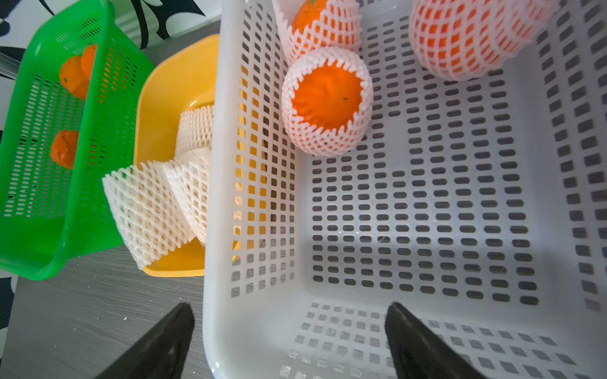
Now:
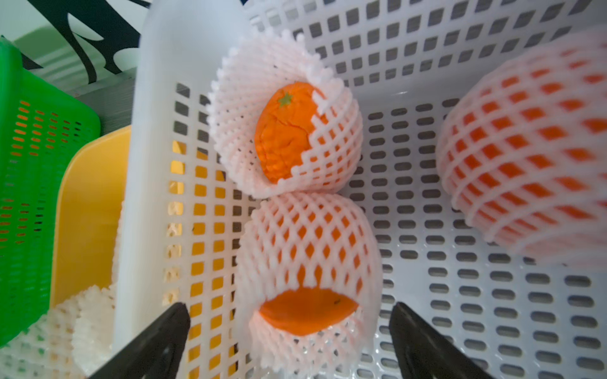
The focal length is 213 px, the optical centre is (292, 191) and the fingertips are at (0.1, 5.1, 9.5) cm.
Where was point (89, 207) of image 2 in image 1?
[157, 114]
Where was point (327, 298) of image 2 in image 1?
[340, 91]
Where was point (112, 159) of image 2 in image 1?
[175, 75]
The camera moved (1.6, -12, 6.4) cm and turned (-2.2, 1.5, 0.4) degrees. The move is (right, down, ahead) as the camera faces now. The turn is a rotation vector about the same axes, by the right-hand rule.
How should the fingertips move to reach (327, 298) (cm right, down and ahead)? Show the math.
In image 1: (340, 91)
Lens distortion: small, but non-square pixels can throw off triangulation
Depth by eye ≈ 9.7 cm
Right of the camera ≈ 1.6 cm
Down from the camera ≈ 4.6 cm
Offset = (right, down, depth) - fingertips = (1.6, 4.6, 9.7) - (0.1, 5.1, 9.5) = (1.5, -0.5, 0.2) cm
Between the fingers? yes
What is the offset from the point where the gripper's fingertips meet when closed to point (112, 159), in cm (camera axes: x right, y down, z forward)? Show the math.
In image 1: (175, 75)
Lens distortion: small, but non-square pixels can throw off triangulation
Depth by eye ≈ 20.4 cm
Right of the camera ≈ -17.3 cm
Down from the camera ≈ -2.9 cm
Offset = (right, down, depth) - fingertips = (-17.3, -2.9, 20.4) - (0.1, 5.1, 9.5) = (-17.4, -8.0, 10.9) cm
Between the fingers? no
